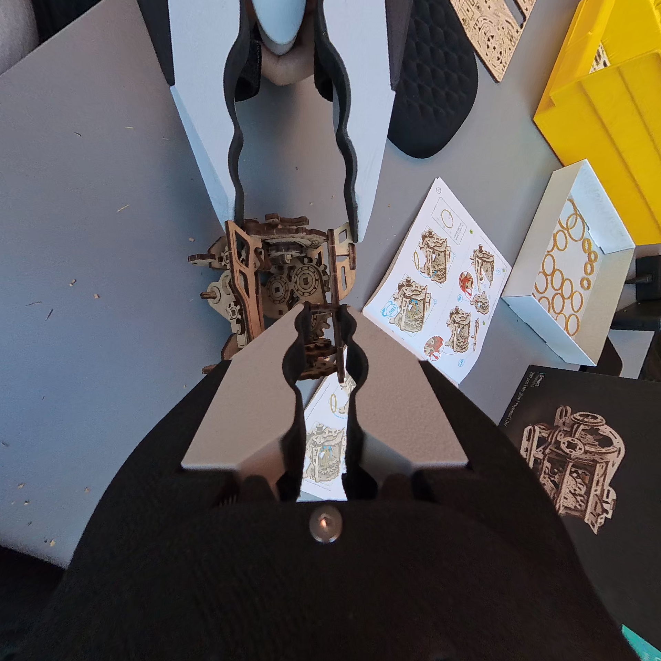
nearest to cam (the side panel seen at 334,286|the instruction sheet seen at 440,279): The side panel.
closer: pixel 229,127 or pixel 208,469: Pixel 208,469.
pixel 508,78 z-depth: 30.2 centimeters.
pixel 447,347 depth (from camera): 27.3 centimeters.
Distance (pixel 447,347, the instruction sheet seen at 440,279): 6.7 centimeters.
